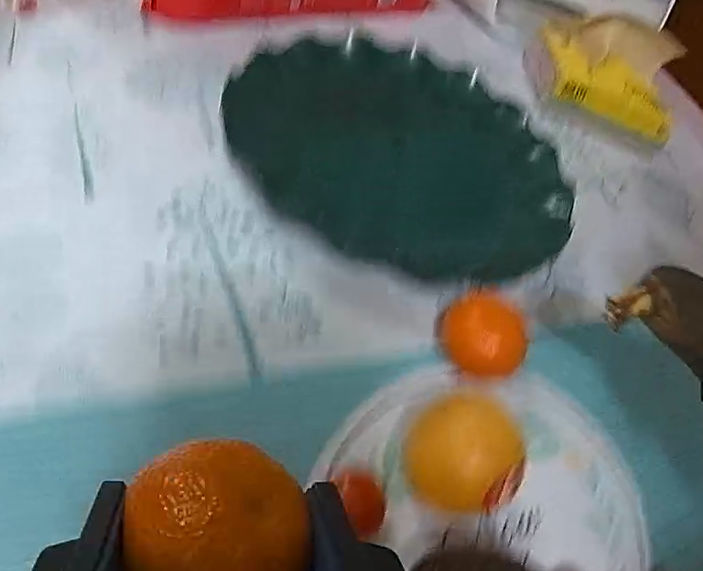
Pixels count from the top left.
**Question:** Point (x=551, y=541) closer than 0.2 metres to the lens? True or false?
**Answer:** False.

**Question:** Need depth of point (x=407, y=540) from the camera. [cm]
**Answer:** 23.3 centimetres from the camera.

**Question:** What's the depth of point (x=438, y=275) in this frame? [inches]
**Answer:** I'd say 11.7 inches.

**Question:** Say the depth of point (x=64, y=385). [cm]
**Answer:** It's roughly 22.9 centimetres from the lens.

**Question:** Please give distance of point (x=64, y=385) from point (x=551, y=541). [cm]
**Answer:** I get 24.9 centimetres.

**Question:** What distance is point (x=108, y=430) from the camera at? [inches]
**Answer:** About 8.8 inches.

